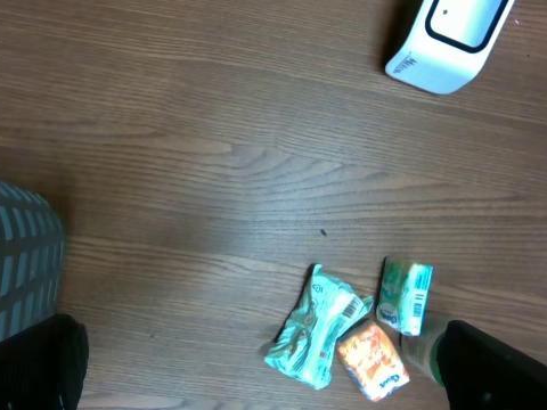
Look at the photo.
The orange packet at (x=367, y=353) sits 35.6 centimetres from the gripper's fingertips.
Along the tool axis, the pale green plastic packet at (x=332, y=306) sits beyond the tool tip by 23.8 centimetres.
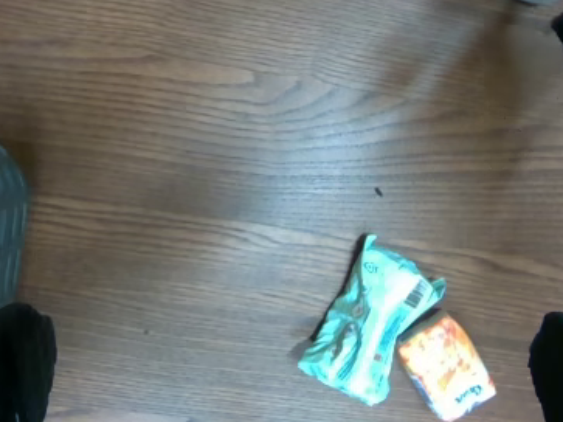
The small orange packet sits 35.3 centimetres from the gripper's fingertips.
Along the tool axis, the teal wrapper at (x=386, y=297) sits beyond the tool tip by 23.6 centimetres.
